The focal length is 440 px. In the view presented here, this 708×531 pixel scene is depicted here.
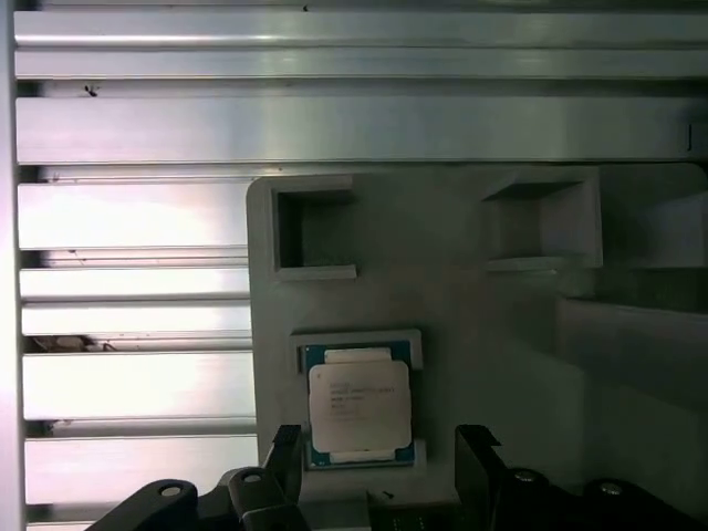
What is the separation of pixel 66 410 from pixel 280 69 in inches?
7.50

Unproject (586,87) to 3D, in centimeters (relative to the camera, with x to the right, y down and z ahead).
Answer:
(11.3, -8.9, 20.9)

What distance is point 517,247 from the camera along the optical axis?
20.2 cm

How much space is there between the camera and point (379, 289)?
201 mm

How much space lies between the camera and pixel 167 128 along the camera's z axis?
0.669 ft

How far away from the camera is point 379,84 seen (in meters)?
0.207

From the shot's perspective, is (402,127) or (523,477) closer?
(523,477)

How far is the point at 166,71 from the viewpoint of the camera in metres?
0.204

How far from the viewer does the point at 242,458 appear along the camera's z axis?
206 mm

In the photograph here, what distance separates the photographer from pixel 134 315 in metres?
0.205

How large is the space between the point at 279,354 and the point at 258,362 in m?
0.010

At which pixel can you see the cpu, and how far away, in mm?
(360, 402), 187 mm

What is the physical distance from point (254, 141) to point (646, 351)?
0.590 feet

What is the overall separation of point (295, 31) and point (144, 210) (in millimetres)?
110

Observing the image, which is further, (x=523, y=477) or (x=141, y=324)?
(x=141, y=324)

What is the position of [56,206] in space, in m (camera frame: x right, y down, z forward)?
(-0.138, -0.031, 0.203)

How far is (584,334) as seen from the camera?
0.185 metres
